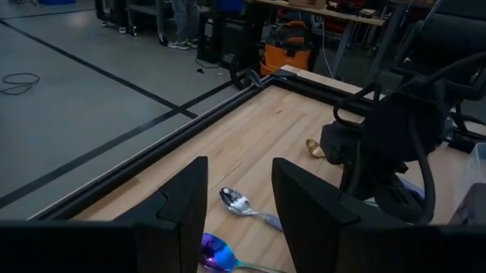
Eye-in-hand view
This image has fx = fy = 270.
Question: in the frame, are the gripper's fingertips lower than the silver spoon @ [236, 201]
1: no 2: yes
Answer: 1: no

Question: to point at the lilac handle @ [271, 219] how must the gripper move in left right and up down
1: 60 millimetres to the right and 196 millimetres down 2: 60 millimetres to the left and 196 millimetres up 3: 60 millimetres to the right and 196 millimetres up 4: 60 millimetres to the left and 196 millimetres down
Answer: 1: 60 millimetres to the right and 196 millimetres down

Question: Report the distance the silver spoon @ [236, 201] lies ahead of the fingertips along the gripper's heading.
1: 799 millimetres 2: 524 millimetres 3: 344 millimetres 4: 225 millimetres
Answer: 4: 225 millimetres

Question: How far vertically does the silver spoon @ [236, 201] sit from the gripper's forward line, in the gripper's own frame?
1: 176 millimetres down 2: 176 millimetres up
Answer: 1: 176 millimetres down

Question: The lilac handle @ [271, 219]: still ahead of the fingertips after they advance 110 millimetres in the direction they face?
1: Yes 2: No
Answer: 1: Yes

